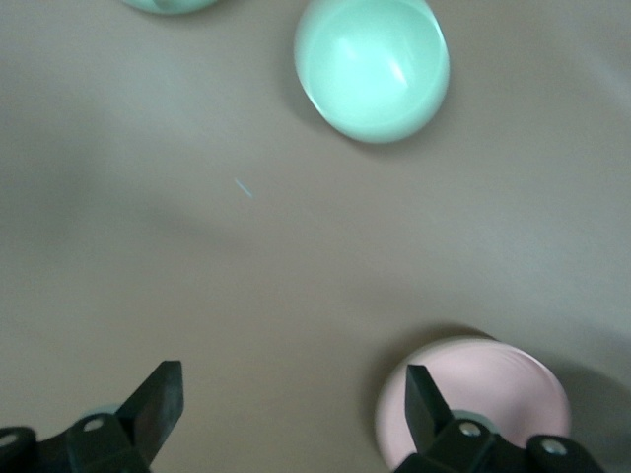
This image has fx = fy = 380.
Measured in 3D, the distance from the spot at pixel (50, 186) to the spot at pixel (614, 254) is 24.3 in.
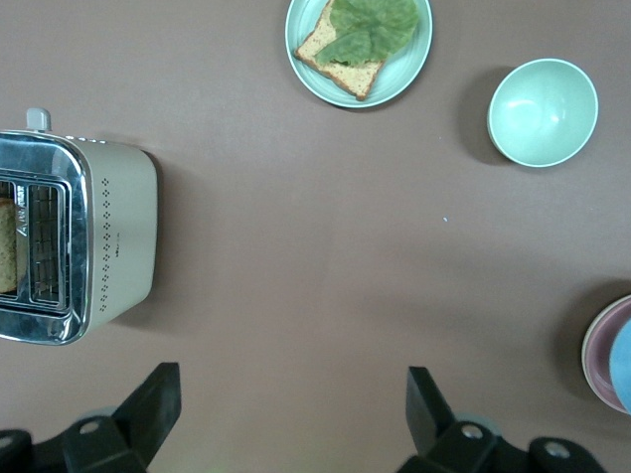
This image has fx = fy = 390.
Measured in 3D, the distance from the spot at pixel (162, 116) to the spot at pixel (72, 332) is 13.0 in.
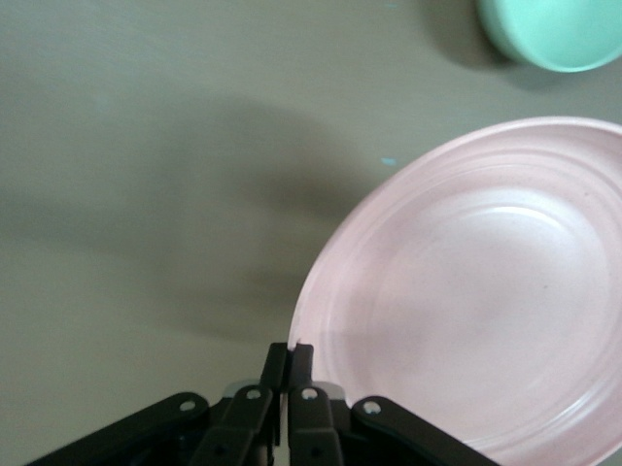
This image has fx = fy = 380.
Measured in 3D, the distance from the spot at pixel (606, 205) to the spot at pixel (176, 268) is 11.4 in.
